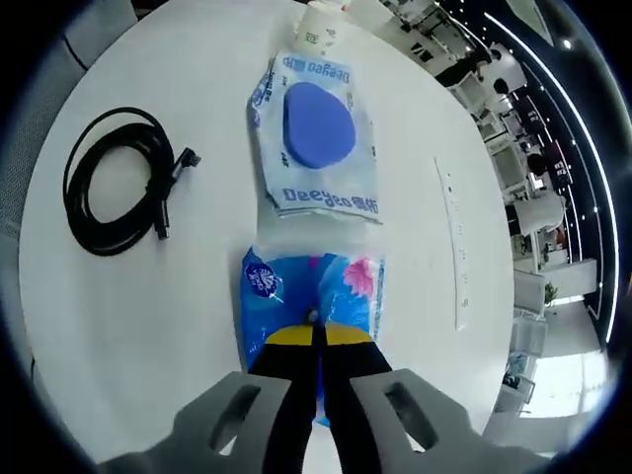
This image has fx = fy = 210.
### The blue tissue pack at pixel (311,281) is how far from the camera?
0.112 m

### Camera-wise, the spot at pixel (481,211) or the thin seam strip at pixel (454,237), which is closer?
the thin seam strip at pixel (454,237)

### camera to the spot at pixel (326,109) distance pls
0.192 m

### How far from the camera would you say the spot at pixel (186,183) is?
0.130 m

